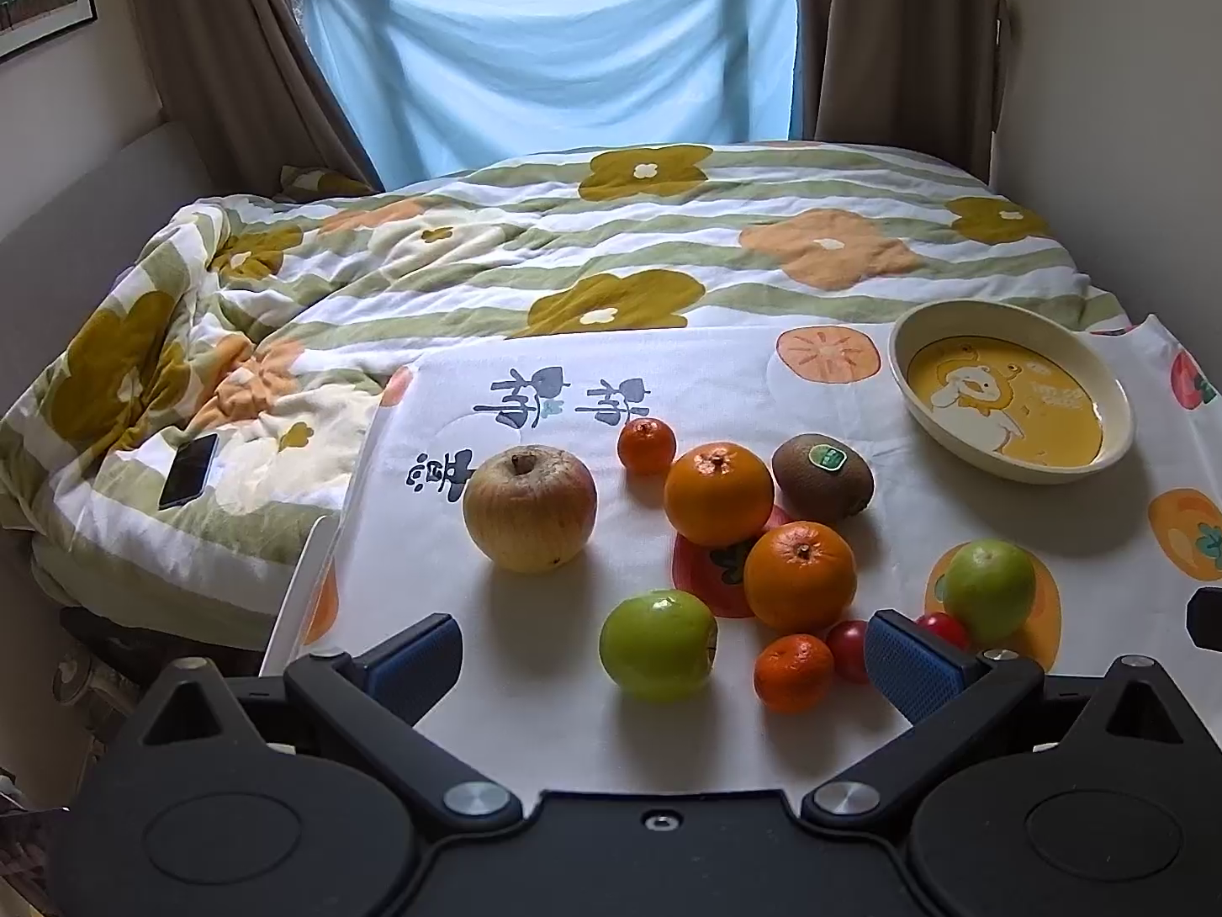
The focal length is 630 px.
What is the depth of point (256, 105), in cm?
123.4
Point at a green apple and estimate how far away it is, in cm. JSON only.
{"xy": [656, 646], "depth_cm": 27.5}
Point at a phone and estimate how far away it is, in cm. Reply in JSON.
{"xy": [184, 482], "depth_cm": 68.7}
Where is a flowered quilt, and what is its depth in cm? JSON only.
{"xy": [263, 323], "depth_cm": 94.8}
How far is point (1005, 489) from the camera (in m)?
0.373
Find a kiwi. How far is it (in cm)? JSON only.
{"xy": [824, 482], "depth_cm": 34.6}
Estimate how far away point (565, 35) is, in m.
1.326
